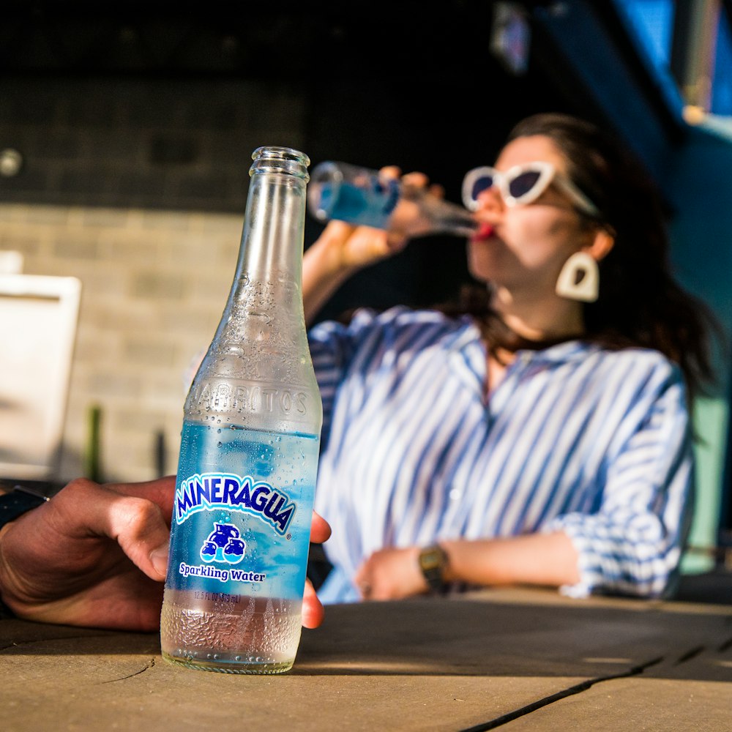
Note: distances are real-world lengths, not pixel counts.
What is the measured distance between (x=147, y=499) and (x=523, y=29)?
157 inches

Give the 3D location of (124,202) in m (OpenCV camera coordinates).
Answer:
(-1.28, -0.87, 5.28)

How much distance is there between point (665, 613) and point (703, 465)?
20.7ft

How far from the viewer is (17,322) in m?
4.88

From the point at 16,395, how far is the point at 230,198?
1445 mm

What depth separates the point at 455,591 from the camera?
1.87 metres

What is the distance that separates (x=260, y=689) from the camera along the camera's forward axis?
70 centimetres

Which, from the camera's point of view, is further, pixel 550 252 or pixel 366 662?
pixel 550 252

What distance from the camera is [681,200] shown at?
7.65 metres

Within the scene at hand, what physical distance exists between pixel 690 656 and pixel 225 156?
4.33 m

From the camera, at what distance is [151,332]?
518cm

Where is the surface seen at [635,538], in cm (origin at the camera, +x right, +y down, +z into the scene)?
(47, 30, 172)

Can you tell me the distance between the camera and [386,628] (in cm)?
109

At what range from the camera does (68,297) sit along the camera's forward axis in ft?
16.1

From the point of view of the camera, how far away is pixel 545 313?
2.16m

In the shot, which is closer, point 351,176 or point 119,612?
point 119,612

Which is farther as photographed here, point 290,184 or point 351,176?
point 351,176

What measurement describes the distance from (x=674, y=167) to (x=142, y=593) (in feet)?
24.7

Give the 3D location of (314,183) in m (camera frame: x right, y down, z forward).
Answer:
(-0.11, -0.40, 2.15)

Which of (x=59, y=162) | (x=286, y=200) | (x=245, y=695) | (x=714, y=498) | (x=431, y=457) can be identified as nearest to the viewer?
(x=245, y=695)

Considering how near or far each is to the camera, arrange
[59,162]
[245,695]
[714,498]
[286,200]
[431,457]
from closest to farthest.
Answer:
[245,695] → [286,200] → [431,457] → [59,162] → [714,498]

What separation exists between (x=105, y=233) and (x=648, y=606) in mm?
4217

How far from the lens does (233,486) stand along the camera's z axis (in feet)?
2.39
